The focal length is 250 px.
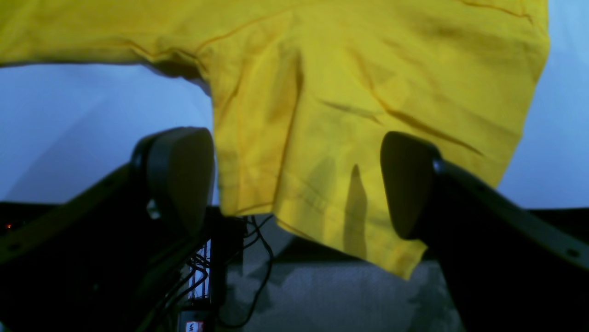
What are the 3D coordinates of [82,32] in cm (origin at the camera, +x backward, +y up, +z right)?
(-12.3, 6.6, -10.5)

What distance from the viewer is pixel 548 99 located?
0.555 feet

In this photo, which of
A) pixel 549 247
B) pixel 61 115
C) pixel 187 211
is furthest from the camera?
pixel 61 115

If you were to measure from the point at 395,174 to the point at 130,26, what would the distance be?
0.471ft

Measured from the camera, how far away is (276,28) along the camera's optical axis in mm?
135

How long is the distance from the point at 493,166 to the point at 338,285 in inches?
31.99

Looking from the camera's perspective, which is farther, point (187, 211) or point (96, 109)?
point (96, 109)

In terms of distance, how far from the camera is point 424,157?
71 mm

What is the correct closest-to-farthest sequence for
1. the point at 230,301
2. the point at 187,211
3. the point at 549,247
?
the point at 549,247, the point at 187,211, the point at 230,301

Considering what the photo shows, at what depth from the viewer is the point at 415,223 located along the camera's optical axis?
0.076 metres

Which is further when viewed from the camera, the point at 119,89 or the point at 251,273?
the point at 251,273

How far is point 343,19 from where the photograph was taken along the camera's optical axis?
14.0 centimetres

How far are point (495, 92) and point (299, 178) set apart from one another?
0.131 m

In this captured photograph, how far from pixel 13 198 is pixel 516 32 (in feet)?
0.951

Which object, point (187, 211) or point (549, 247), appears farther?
point (187, 211)

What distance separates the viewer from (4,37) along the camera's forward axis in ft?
0.390

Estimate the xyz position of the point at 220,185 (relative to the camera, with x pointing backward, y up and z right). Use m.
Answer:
(-0.126, -0.009, -0.037)

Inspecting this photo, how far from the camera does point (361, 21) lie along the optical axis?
0.142 m

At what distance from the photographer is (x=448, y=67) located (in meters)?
0.148

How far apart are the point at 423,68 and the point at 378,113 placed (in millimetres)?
39

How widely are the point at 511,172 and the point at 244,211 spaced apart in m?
0.168

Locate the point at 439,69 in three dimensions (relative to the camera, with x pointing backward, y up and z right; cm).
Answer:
(-14.7, 5.7, 8.5)

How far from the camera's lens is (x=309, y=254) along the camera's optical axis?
84.4 centimetres
